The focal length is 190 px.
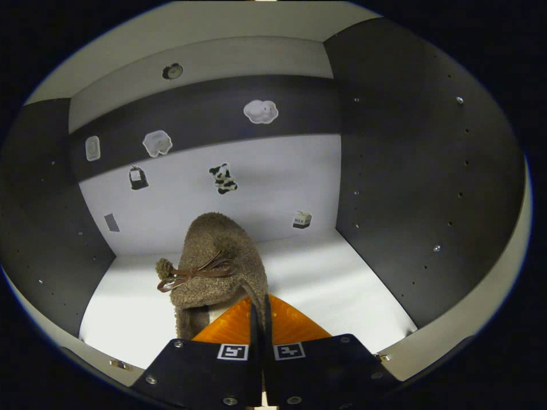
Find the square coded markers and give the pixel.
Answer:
(231, 352)

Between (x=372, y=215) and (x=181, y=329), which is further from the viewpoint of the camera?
(x=372, y=215)

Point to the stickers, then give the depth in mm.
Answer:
[222, 177], 277 mm

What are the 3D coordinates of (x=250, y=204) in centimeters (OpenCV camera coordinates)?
(-3.9, -0.2, 30.7)

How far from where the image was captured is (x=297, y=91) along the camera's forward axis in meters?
0.235

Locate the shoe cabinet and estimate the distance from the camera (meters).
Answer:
(404, 171), 0.163 meters

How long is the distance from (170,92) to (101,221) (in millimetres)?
321

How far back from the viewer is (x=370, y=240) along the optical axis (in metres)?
0.252

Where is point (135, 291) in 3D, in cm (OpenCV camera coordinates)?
(-23.6, 17.3, 21.5)

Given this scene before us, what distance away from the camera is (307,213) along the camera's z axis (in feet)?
1.110

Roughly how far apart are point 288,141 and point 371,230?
200mm

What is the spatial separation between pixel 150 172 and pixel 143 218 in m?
0.105

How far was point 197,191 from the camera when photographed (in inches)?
10.94

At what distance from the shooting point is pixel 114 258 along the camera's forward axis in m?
0.285

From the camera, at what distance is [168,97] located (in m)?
0.199

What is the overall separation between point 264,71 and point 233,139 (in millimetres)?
141

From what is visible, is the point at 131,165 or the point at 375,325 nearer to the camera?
the point at 375,325

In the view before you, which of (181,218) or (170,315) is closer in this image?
(170,315)

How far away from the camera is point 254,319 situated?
95 millimetres

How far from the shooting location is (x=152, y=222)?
28.4 cm
